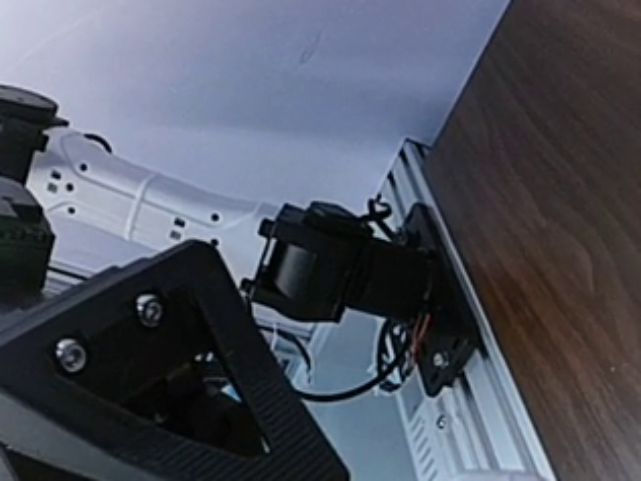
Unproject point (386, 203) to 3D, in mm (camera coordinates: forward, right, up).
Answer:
(742, 71, 39)

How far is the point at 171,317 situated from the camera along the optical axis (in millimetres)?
150

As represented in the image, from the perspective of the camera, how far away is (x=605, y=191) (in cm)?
38.9

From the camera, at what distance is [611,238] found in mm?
372

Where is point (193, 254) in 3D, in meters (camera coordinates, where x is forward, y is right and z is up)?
(0.158, -0.029, -0.003)

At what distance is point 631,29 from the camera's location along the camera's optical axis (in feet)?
1.323

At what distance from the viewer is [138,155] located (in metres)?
0.737

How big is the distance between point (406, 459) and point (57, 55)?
51.1cm

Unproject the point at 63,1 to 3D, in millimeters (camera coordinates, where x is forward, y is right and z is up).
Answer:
(621, -258, 231)

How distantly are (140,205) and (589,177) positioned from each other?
1.026 feet

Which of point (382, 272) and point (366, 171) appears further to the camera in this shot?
point (366, 171)

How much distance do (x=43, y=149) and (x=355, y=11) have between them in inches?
12.79

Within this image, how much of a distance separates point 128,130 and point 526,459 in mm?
527

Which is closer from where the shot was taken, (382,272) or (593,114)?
(593,114)

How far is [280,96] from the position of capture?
69.9 centimetres

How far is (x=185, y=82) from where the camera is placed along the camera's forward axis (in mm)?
684

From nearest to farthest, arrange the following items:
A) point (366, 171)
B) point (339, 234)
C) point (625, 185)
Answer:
point (625, 185)
point (339, 234)
point (366, 171)

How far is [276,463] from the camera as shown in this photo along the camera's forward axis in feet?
0.380

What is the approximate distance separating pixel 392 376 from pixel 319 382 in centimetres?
20.7

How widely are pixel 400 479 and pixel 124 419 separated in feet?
1.472

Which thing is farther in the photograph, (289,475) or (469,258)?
(469,258)

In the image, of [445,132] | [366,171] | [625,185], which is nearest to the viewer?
[625,185]

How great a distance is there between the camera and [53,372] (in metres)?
0.129
